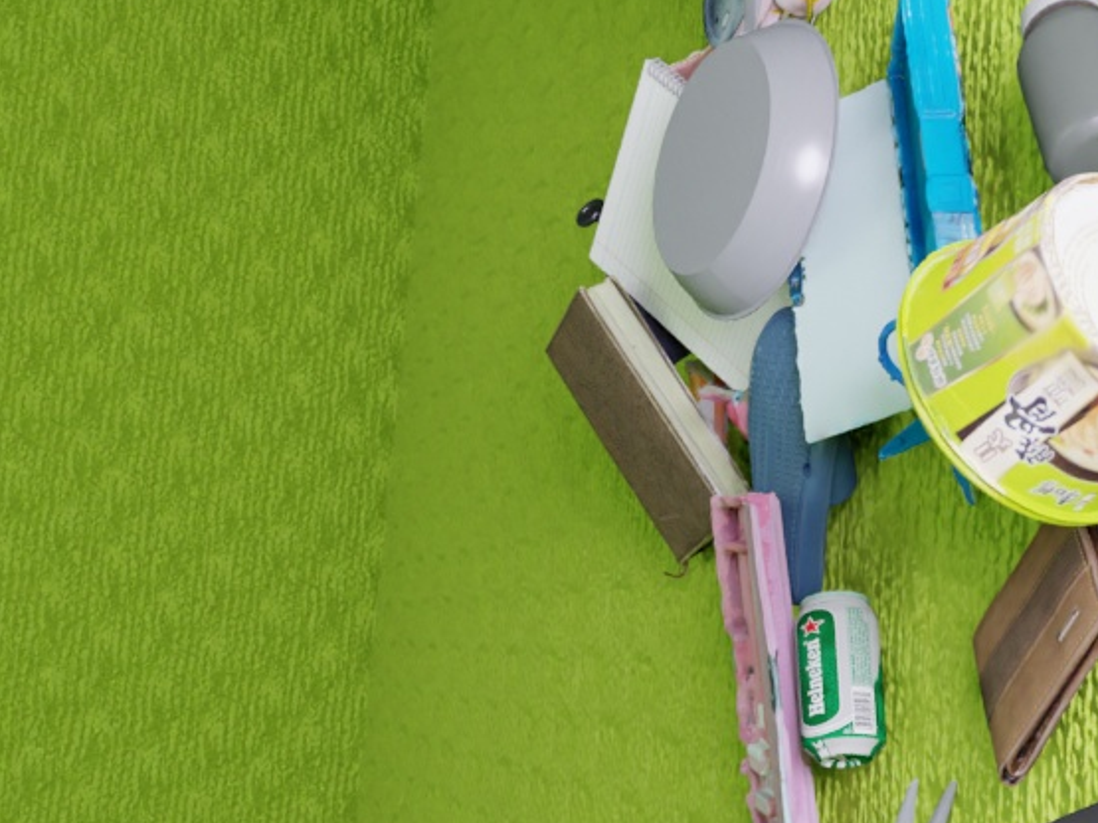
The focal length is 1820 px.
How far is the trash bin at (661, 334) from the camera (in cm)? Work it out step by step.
Edge pixels: (584, 202), (675, 363)
Physical size across the view ≈ 15.0 cm
Apparent size = √((675 - 584)² + (363 - 202)²) = 185 px
Depth = focal length × physical size / apparent size = 1820 × 15.0 / 185 = 147.6 cm
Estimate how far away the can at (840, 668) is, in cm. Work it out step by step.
Edge pixels: (835, 590), (844, 769)
Physical size across the view ≈ 11.0 cm
Apparent size = √((844 - 835)² + (769 - 590)²) = 179 px
Depth = focal length × physical size / apparent size = 1820 × 11.0 / 179 = 111.8 cm
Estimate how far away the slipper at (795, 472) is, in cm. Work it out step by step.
Edge pixels: (782, 309), (795, 602)
Physical size across the view ≈ 19.4 cm
Apparent size = √((795 - 782)² + (602 - 309)²) = 293 px
Depth = focal length × physical size / apparent size = 1820 × 19.4 / 293 = 120.5 cm
